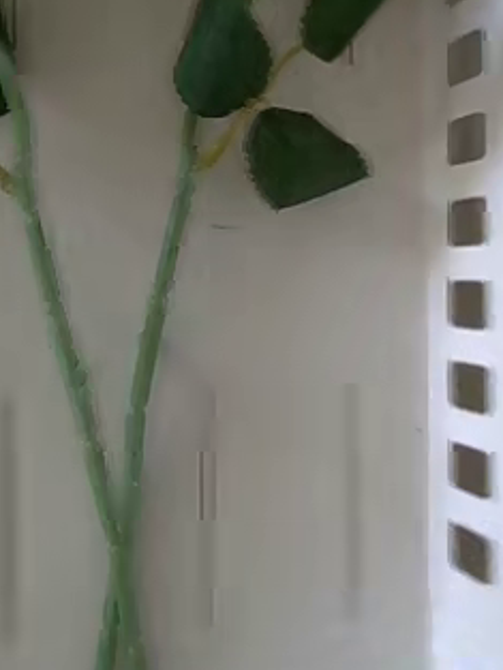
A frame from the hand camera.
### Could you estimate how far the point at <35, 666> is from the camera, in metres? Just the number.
0.256

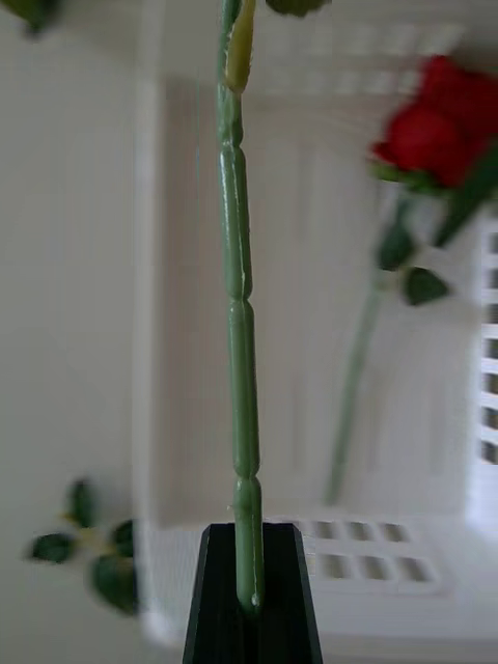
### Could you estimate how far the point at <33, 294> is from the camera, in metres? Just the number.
0.324

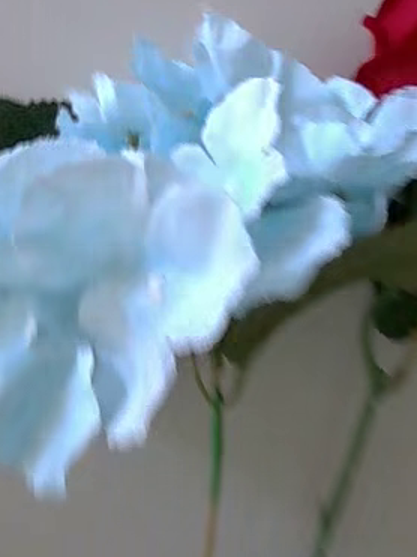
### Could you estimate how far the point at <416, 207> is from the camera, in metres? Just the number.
0.213

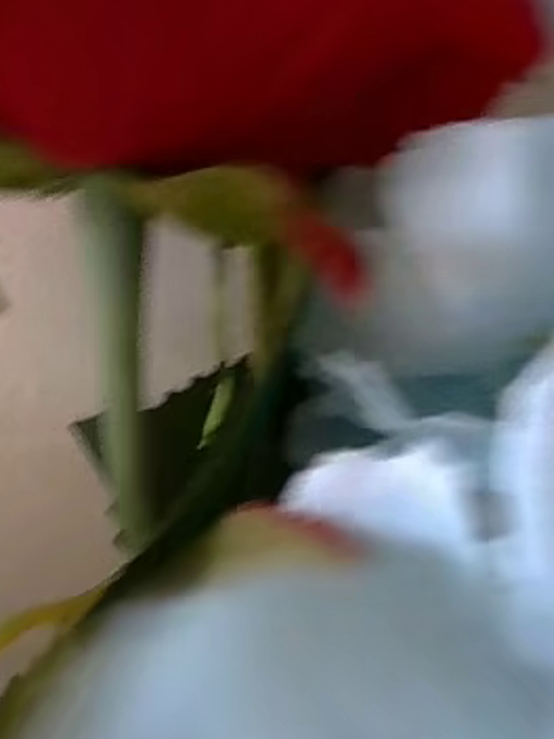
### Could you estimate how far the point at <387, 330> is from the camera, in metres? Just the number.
0.109

